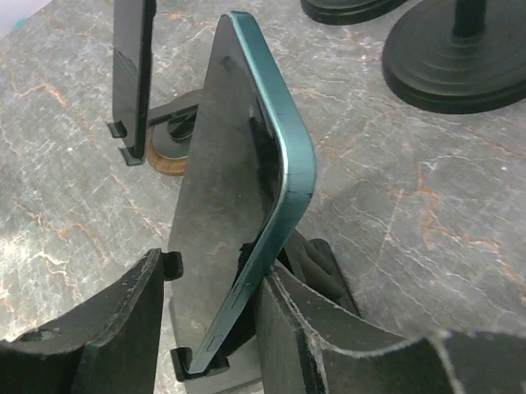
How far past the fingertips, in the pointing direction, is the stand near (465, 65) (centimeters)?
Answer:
Close to 16.6 centimeters.
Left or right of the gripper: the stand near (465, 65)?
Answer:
Right, judging by the image.
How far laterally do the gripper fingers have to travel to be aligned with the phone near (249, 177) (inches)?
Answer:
0.4 inches right, approximately.
